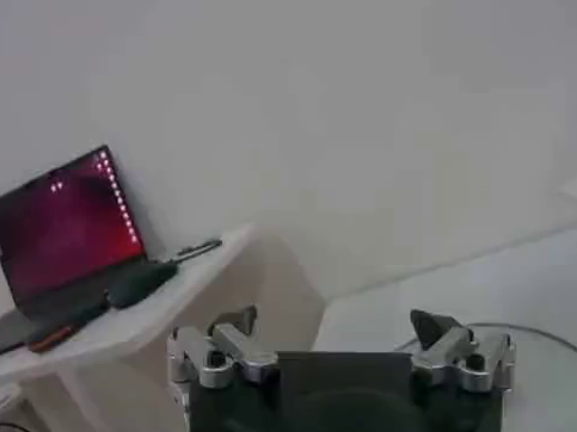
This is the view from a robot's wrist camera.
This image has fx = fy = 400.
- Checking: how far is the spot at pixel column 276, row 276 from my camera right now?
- about 82.6 cm
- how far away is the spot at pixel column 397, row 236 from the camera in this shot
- about 72.3 cm
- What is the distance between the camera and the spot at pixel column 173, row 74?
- about 74.5 cm
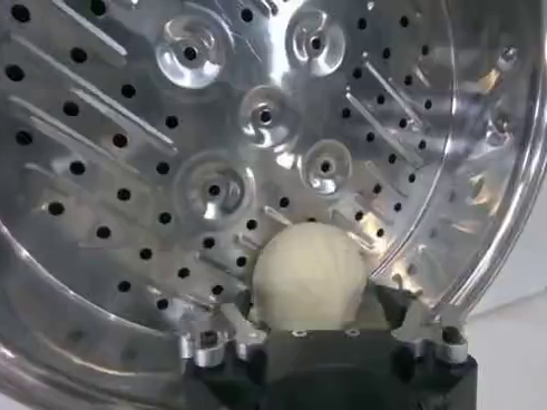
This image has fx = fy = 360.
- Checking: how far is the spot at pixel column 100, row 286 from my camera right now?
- about 20.4 cm
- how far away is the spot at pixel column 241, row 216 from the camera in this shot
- about 22.2 cm
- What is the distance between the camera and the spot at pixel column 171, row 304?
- about 22.0 cm
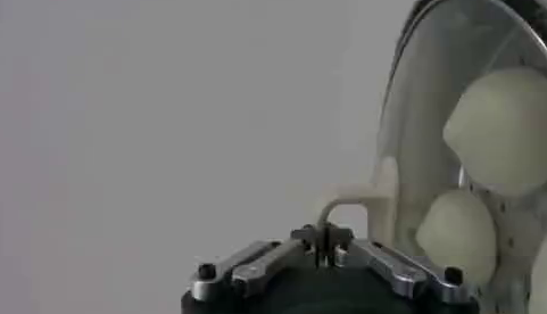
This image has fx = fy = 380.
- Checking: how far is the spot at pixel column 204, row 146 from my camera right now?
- about 53.6 cm
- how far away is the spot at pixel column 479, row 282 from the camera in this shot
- about 26.8 cm
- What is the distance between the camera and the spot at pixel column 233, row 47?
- about 51.4 cm
